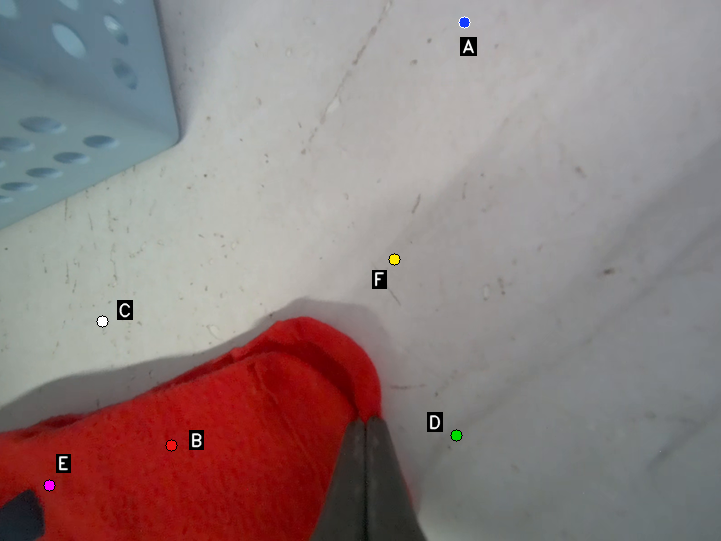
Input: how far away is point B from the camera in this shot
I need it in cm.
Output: That's 11.8 centimeters.
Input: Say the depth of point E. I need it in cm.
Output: That's 13.4 centimeters.
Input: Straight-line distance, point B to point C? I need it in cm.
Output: ~6.3 centimeters
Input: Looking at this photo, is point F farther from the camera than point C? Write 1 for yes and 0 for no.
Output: 0
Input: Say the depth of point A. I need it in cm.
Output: 9.3 centimeters, roughly.
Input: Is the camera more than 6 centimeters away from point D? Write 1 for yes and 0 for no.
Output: 1
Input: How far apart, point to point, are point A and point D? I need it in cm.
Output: approx 12.0 centimeters
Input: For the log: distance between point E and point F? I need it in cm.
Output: It's about 17.4 centimeters.
